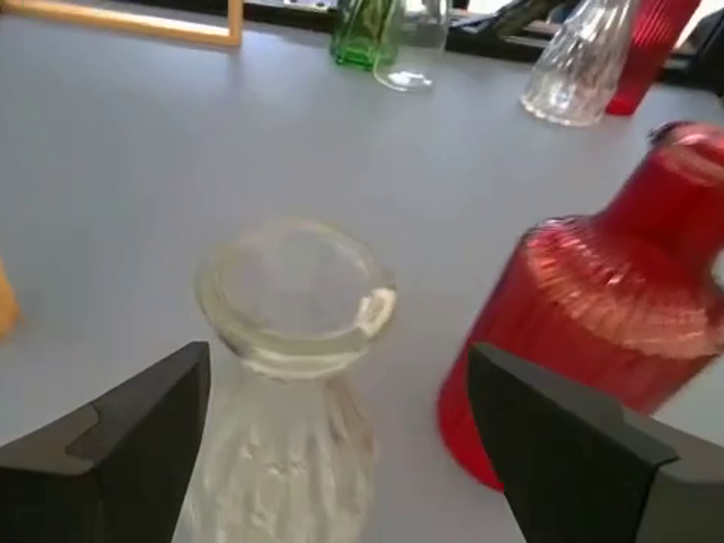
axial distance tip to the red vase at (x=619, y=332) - 1.3 centimetres
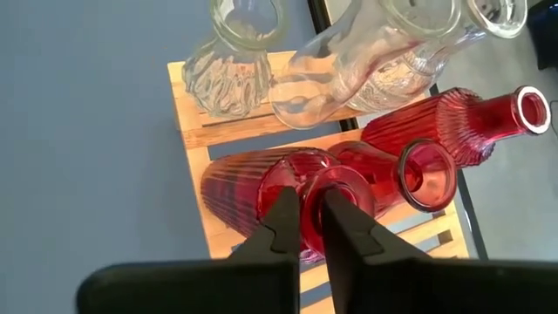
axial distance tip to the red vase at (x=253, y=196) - 1.4 centimetres
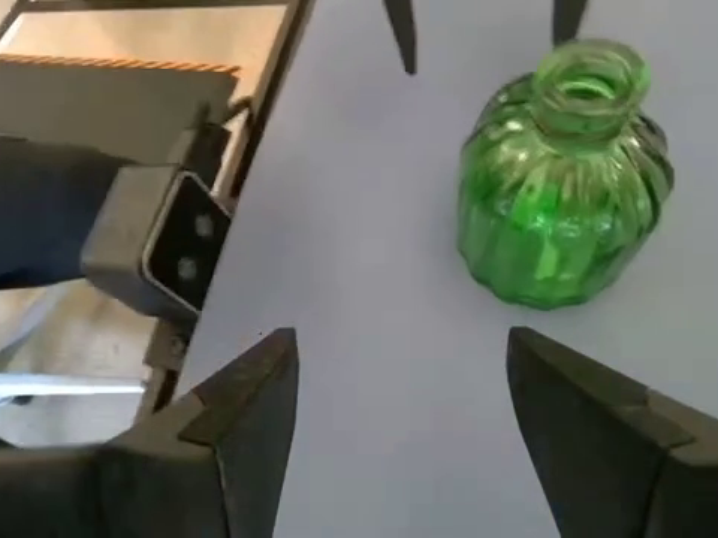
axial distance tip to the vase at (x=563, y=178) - 4.0 centimetres
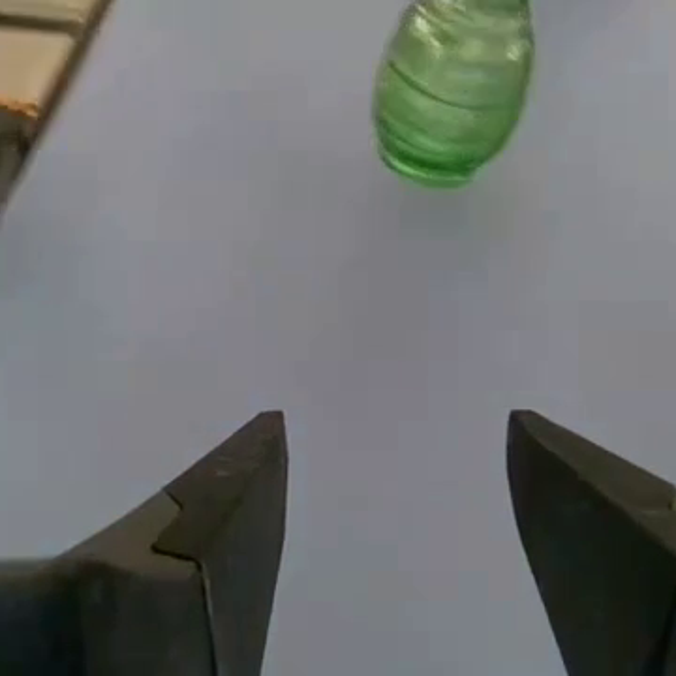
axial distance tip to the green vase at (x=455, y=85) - 20.2 centimetres
